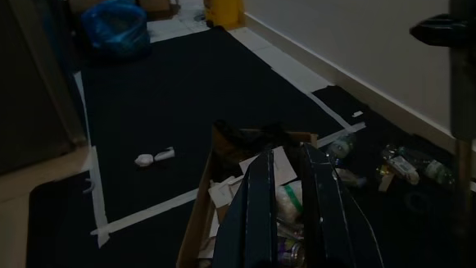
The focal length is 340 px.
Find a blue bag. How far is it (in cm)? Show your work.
Position in the image: (115, 27)
Opposite edges: (89, 39), (146, 20)
Size in the image = √((146 − 89)² + (39 − 20)²) = 60 px
True size ≈ 21.7 cm
Distance from the camera = focal length × true size / size in the image = 340 × 21.7 / 60 = 123.0 cm
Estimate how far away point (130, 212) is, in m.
0.78
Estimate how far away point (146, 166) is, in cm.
88.7
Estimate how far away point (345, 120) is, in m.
1.03
